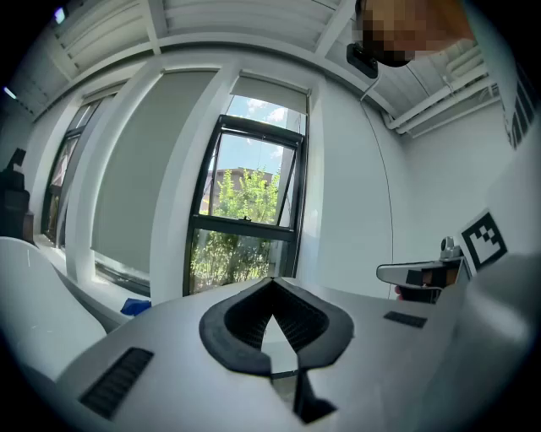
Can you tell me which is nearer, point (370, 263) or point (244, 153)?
point (370, 263)

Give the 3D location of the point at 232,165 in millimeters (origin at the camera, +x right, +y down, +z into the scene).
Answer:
(-329, -425, 1021)

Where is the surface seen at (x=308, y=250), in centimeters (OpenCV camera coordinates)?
(23.0, 21.8, 77.6)

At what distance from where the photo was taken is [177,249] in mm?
613

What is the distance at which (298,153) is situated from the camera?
39.42 inches

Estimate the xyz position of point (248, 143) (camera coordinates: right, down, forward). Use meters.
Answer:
(-0.204, -0.656, 1.051)

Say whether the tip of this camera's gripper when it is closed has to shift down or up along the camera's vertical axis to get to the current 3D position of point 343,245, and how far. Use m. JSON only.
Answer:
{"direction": "down", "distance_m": 0.131}

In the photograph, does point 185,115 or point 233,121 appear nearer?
point 185,115

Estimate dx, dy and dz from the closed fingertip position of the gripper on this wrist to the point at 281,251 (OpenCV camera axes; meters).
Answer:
(0.067, 0.227, 0.880)

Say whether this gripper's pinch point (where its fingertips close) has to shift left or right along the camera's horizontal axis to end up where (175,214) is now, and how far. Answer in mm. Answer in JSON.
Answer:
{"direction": "left", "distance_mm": 484}

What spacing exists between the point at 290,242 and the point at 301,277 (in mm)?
269

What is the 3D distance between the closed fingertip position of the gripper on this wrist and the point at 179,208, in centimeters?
69.3

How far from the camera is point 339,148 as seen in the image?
0.781 m

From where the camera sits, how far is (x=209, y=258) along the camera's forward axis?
2.840 feet

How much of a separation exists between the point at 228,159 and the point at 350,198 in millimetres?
992

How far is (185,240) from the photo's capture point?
720 millimetres

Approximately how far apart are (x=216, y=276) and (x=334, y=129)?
4.657 ft

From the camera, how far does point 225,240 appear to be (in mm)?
900

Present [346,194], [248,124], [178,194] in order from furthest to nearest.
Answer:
[248,124] → [346,194] → [178,194]

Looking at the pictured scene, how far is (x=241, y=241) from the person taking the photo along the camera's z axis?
3.032 feet

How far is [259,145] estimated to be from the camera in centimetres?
107.5

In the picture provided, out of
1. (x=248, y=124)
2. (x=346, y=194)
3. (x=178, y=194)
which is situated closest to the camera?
(x=178, y=194)

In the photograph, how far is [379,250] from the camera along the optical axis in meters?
0.797

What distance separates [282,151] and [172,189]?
96.6 cm

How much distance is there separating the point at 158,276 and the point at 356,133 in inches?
64.97

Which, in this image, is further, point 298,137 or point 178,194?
point 298,137

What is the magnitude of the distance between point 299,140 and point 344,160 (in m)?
0.440
